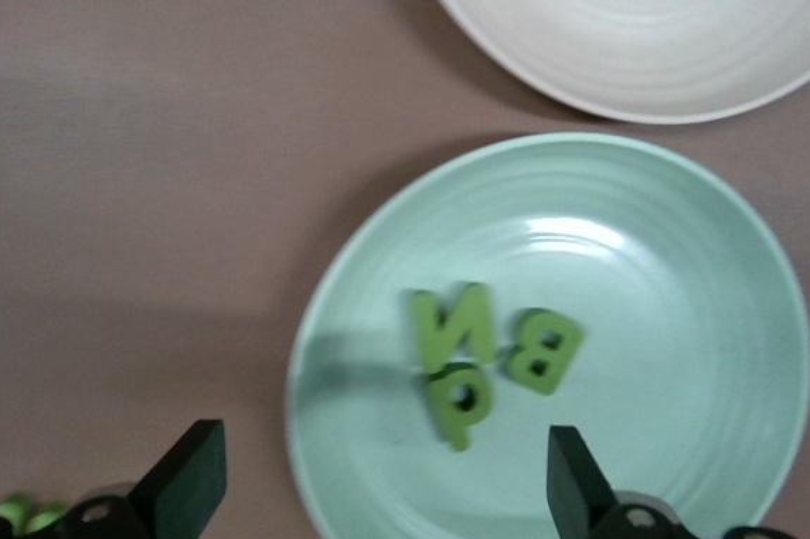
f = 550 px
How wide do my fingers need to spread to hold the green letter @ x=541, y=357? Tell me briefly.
I'd estimate 2.3 centimetres.
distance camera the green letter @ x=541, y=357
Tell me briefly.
That's 21.2 centimetres.
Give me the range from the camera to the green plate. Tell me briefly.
Somewhere near 21.4 centimetres.
